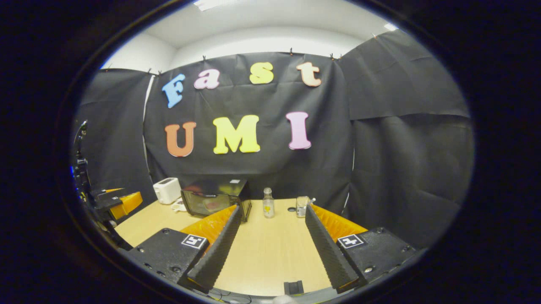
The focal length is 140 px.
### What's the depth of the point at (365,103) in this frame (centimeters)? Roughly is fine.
Around 73 cm.

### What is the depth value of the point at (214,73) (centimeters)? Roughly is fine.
95 cm.

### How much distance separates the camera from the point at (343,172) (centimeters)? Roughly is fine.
The depth is 99 cm.

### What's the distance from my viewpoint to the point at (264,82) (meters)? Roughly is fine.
I'd say 0.99 m.

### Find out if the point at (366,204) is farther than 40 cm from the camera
yes

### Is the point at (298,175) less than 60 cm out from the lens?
no

